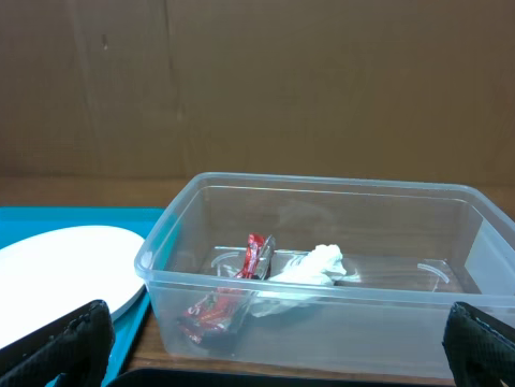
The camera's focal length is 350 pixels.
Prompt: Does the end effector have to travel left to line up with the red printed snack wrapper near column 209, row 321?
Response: yes

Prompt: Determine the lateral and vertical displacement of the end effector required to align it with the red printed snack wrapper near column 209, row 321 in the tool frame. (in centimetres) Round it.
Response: left 5cm, down 14cm

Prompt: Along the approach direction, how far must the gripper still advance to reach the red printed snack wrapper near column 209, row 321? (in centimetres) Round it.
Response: 13cm

